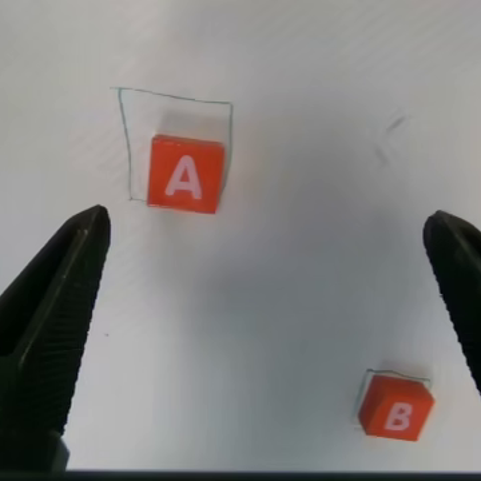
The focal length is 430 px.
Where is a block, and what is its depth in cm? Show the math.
Pixel: (189, 161)
Edge pixels: (149, 169), (222, 179)
Size in the image = √((222 - 149)² + (179 - 169)²) = 74 px
Real size ≈ 3.1 cm
Depth = focal length × real size / size in the image = 430 × 3.1 / 74 = 18.0 cm
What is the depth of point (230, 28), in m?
0.178
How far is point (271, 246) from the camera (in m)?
0.209
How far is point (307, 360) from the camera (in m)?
0.231
